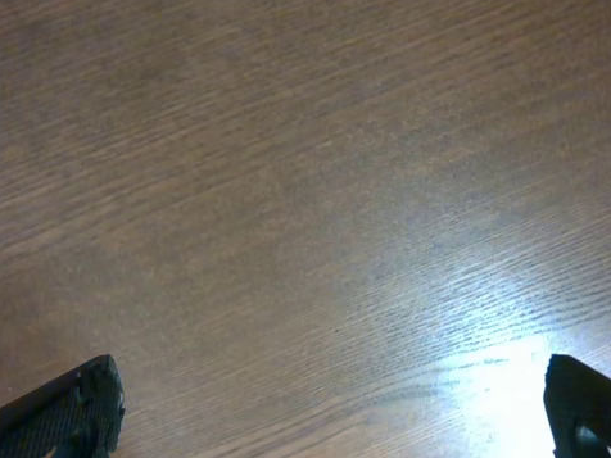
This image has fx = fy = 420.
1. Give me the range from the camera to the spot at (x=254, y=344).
0.240 m
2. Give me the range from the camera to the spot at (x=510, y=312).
0.252 m
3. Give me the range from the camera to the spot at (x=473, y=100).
0.223 m
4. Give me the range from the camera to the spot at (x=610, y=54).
0.225 m
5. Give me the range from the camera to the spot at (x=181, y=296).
0.230 m
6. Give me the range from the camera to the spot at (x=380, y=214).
0.231 m
